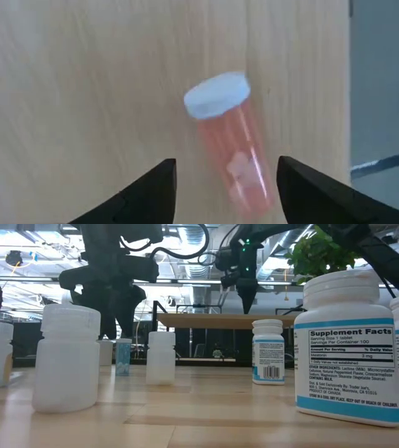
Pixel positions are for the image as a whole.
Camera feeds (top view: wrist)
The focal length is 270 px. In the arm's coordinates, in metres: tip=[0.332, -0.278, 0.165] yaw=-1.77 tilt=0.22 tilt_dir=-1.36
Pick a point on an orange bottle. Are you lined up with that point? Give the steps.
Orange bottle: pixel (230, 146)
Spot straight below the gripper: (215, 152)
Gap right in the image ≈ 0.008 m
Gap up in the image ≈ 0.003 m
Image right, in the arm's axes = (cos(yaw), sin(yaw)) = (cos(-1.77), sin(-1.77)) = (-0.198, -0.980)
Image up, in the arm's axes = (-sin(yaw), cos(yaw)) = (0.980, -0.198)
Move = gap right * image right + gap up * image up = 0.008 * (-0.198, -0.980) + 0.003 * (0.980, -0.198) = (0.001, -0.008) m
New position = tip + move = (0.332, -0.278) + (0.001, -0.008) = (0.333, -0.286) m
Length of the move = sqrt(0.001^2 + (-0.008)^2) = 0.008 m
Lined up (within 0.02 m)? 0.008 < 0.02, so yes
